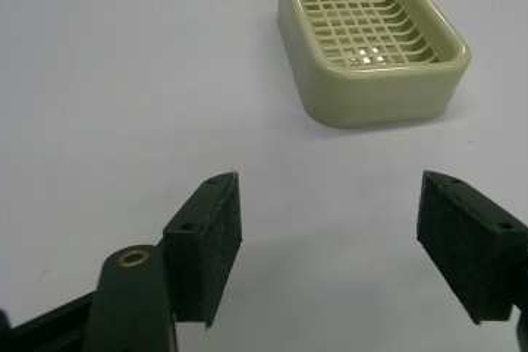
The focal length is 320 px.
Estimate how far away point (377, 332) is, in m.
0.116
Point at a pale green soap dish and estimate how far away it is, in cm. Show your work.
Location: (379, 53)
Edges: (291, 63), (468, 63)
Size in pixels = 468 − 291 = 177 px
Real size ≈ 9.3 cm
Depth = focal length × real size ÷ size in pixels = 320 × 9.3 ÷ 177 = 16.8 cm
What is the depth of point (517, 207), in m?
0.149
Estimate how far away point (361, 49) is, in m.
0.187
